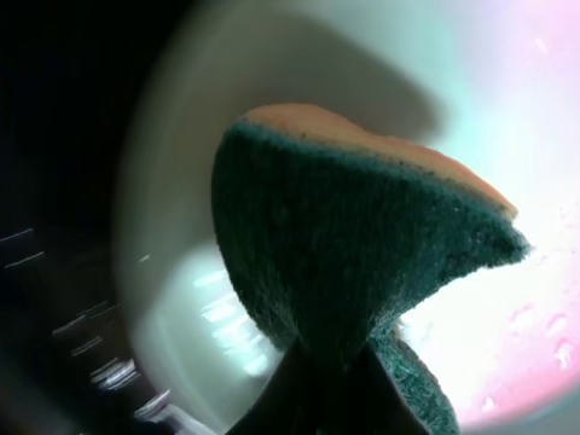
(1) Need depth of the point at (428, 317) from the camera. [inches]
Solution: 4.5 inches, roughly.
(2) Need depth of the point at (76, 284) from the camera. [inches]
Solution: 4.2 inches, roughly.
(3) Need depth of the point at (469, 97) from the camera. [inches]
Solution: 3.7 inches, roughly.
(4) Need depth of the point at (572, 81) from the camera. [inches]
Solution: 3.7 inches, roughly.
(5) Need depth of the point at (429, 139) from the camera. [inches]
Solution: 3.8 inches, roughly.
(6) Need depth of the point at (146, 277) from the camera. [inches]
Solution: 4.2 inches, roughly.
